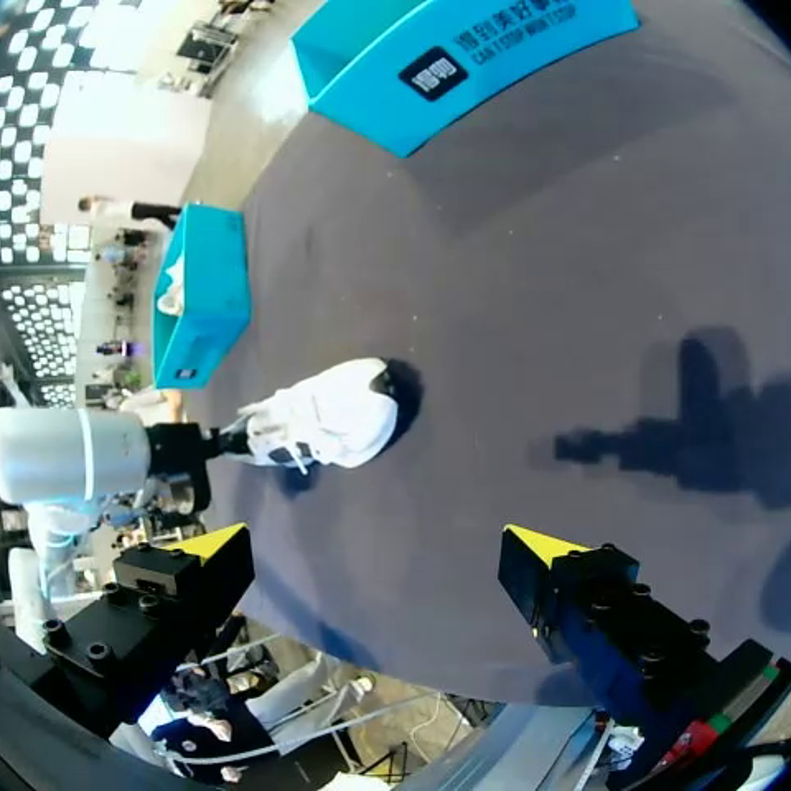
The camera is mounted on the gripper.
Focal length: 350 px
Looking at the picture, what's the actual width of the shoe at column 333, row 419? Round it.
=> 10cm.
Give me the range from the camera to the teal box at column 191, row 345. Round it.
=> 63cm.
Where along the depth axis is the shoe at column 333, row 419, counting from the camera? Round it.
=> 35cm.
